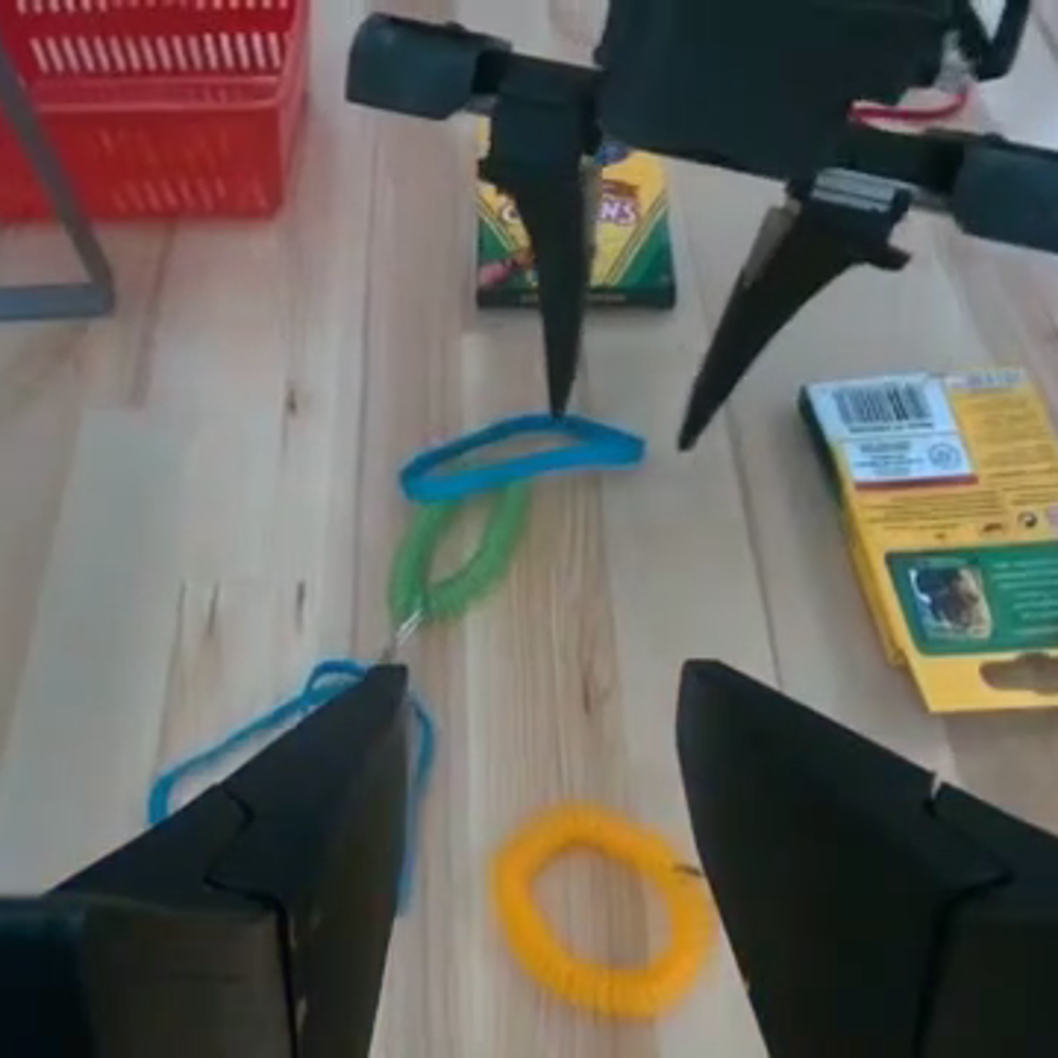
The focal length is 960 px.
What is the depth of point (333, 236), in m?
0.37
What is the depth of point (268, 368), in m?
0.34
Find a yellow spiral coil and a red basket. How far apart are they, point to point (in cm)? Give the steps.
Yellow spiral coil: pixel (615, 988), depth: about 22.7 cm
Red basket: pixel (163, 77), depth: about 42.4 cm
Gap across the image: about 35.8 cm
Depth gap = 42.4 - 22.7 = 19.7 cm
Total distance = sqrt(gap across the image^2 + depth gap^2) = sqrt(35.8^2 + 19.7^2) = 40.9 cm
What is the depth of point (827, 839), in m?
0.07
